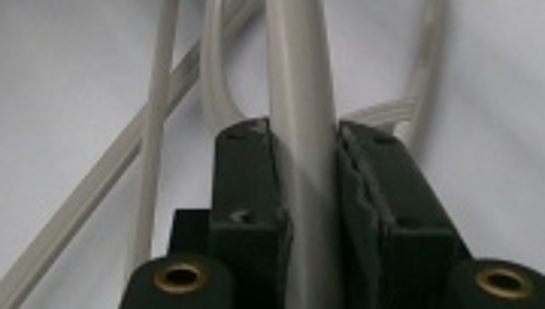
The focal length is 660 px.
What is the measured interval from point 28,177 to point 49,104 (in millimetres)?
37

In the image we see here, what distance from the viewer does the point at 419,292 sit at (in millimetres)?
75

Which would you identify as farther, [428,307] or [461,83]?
[461,83]

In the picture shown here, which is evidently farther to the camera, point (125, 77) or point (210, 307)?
point (125, 77)

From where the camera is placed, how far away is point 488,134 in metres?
0.24

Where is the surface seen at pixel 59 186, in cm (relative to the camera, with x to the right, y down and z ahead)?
(-8.5, 1.3, 25.8)

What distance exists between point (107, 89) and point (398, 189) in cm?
22.1

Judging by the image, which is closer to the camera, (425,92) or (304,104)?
(304,104)

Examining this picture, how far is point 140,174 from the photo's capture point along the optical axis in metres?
0.25

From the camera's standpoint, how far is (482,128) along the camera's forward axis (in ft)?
0.79

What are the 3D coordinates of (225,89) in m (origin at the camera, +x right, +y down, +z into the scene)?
(-0.019, -0.026, 0.260)

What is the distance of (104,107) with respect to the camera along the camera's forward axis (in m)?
0.28

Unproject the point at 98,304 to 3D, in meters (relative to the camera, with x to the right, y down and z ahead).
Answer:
(-0.060, 0.052, 0.226)

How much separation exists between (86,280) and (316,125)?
0.506ft

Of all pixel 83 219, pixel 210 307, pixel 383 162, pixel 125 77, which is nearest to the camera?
pixel 210 307

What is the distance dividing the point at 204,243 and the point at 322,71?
43 mm

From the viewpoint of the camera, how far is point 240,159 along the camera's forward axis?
0.09 m

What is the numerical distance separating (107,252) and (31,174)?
54 millimetres

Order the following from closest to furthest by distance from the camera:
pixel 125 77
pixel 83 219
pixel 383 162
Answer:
pixel 383 162 < pixel 83 219 < pixel 125 77

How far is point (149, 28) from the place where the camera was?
0.30 metres

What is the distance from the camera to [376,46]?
0.27 metres

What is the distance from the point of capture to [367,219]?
8.2cm

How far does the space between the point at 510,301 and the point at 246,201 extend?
1.23 inches
